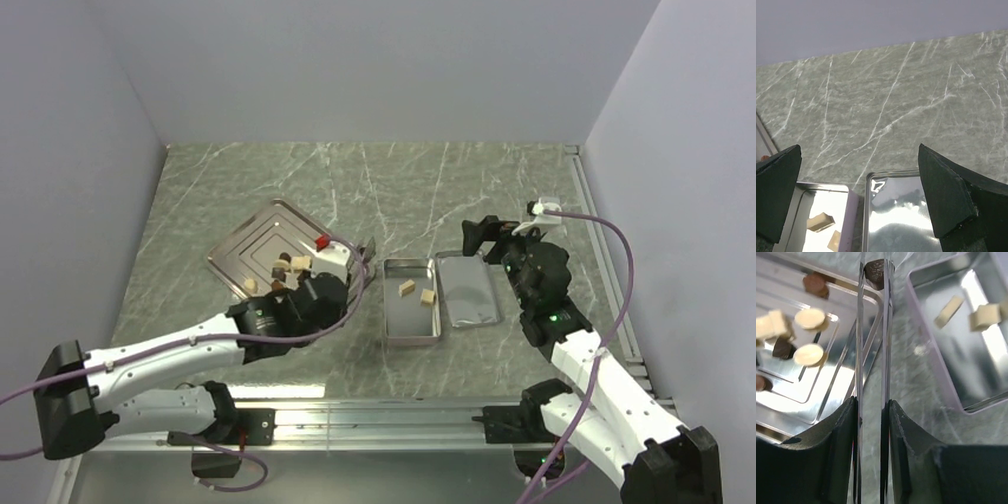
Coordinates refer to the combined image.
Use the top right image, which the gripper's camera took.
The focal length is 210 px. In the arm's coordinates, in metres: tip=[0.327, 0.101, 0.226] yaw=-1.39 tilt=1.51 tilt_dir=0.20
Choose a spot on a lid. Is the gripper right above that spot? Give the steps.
Lid: pixel (903, 220)
Going straight down, the gripper lands at: (907, 216)
Gap right in the picture ≈ -0.006 m
Gap up in the picture ≈ -0.006 m
Picture right, in the arm's axes = (cos(yaw), sin(yaw)) = (cos(-1.39), sin(-1.39)) = (0.180, -0.984)
Picture up, in the arm's axes = (-sin(yaw), cos(yaw)) = (0.984, 0.180)
Move = gap right * picture right + gap up * picture up = -0.006 * (0.180, -0.984) + (-0.006) * (0.984, 0.180) = (-0.007, 0.005) m
Goal = tip + move = (0.327, 0.101) + (-0.007, 0.005) = (0.320, 0.106) m
Distance to move = sqrt((-0.007)^2 + 0.005^2) = 0.009 m
Lined up (within 0.02 m)? 0.009 < 0.02, so yes
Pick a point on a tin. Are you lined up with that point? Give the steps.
Tin: pixel (851, 210)
Going straight down, the gripper lands at: (907, 216)
Gap right in the picture ≈ -0.081 m
Gap up in the picture ≈ 0.008 m
Picture right, in the arm's axes = (cos(yaw), sin(yaw)) = (cos(-1.39), sin(-1.39)) = (0.180, -0.984)
Picture up, in the arm's axes = (-sin(yaw), cos(yaw)) = (0.984, 0.180)
Move = gap right * picture right + gap up * picture up = -0.081 * (0.180, -0.984) + 0.008 * (0.984, 0.180) = (-0.007, 0.081) m
Goal = tip + move = (0.327, 0.101) + (-0.007, 0.081) = (0.320, 0.182) m
Distance to move = sqrt((-0.007)^2 + 0.081^2) = 0.081 m
Lined up (within 0.02 m)? 0.081 >= 0.02, so no
